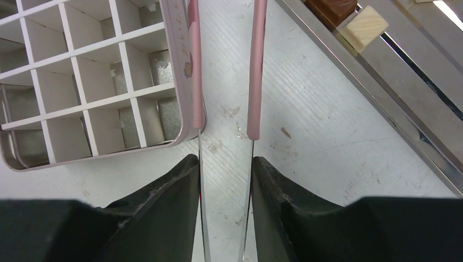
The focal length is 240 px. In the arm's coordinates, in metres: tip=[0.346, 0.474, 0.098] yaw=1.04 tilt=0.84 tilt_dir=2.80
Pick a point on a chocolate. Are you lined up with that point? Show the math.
Chocolate: pixel (332, 16)
Going straight down, the gripper lands at: (243, 145)
Offset right in the image ~ 0.076 m
Offset up in the image ~ 0.111 m
Image right, in the arm's axes = (cos(yaw), sin(yaw)) = (cos(1.04), sin(1.04)) = (0.506, 0.862)
Image up, in the arm's axes = (-sin(yaw), cos(yaw)) = (-0.862, 0.506)
Move = offset right * image right + offset up * image up = 0.076 * (0.506, 0.862) + 0.111 * (-0.862, 0.506) = (-0.057, 0.122) m
Target = tip + move = (0.346, 0.474) + (-0.057, 0.122) = (0.289, 0.596) m
Length of the move = sqrt((-0.057)**2 + 0.122**2) = 0.135 m
Lined up (within 0.02 m)? 0.135 >= 0.02, so no
